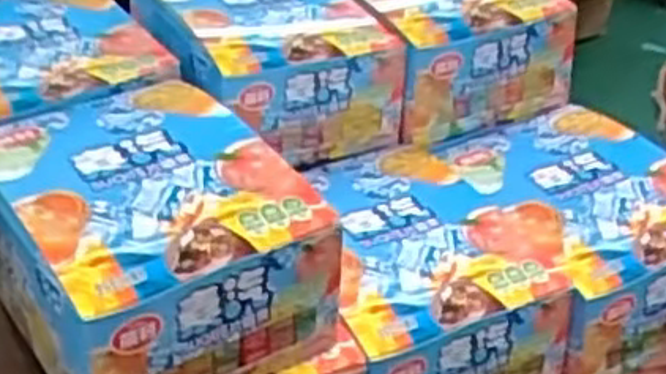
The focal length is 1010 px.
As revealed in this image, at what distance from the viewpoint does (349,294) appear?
62.5cm

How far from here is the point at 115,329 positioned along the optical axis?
1.592 feet

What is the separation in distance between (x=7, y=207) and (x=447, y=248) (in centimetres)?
28.2

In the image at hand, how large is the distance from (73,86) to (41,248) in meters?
0.195

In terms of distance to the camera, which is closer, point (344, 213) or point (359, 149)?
point (344, 213)

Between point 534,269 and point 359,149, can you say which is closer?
point 534,269

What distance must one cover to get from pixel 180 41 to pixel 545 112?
29.6cm

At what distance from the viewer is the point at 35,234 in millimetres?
509

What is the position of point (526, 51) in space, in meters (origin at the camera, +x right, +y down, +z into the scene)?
(0.149, -0.105, 0.788)

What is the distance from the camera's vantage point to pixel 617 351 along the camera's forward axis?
686 mm

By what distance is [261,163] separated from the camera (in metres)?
0.575

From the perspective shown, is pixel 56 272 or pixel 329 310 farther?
pixel 329 310

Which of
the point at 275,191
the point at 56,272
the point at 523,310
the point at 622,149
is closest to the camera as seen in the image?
the point at 56,272

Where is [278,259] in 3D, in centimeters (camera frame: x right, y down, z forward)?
(-2.9, 3.8, 53.2)

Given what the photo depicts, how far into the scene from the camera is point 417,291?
0.633 meters

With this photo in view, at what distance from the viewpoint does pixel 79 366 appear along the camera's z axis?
496mm

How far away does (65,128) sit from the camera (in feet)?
1.969

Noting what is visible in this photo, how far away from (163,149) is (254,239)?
0.301 ft

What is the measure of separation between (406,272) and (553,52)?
256mm

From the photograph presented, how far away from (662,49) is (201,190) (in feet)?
7.011

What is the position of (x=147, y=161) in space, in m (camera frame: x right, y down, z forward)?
(-0.105, -0.014, 0.569)

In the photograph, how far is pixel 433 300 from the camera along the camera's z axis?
629 millimetres

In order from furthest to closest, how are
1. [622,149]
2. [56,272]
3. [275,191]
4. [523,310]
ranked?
[622,149] → [523,310] → [275,191] → [56,272]
